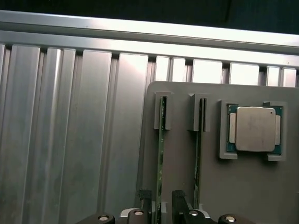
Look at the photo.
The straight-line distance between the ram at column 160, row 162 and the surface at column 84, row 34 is 0.161 meters.
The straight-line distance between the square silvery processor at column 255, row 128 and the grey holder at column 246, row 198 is 0.073 meters.
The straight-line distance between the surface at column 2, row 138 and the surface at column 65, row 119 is 0.072 meters.
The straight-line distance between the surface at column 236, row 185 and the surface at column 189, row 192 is 0.048 meters.
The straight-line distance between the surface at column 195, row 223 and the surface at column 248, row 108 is 0.138 meters.
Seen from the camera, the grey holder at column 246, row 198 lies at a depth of 0.203 meters.
